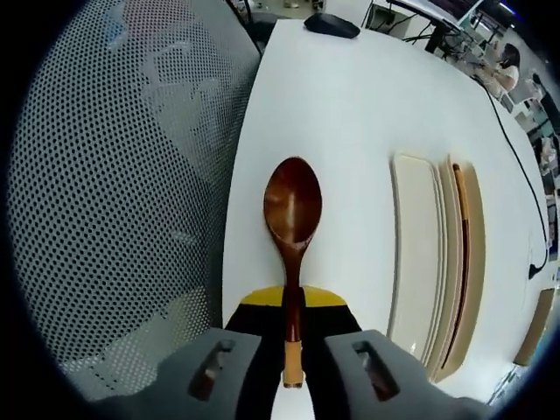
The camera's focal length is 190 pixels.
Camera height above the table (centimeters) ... 13.3
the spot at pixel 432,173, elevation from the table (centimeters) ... 0.0
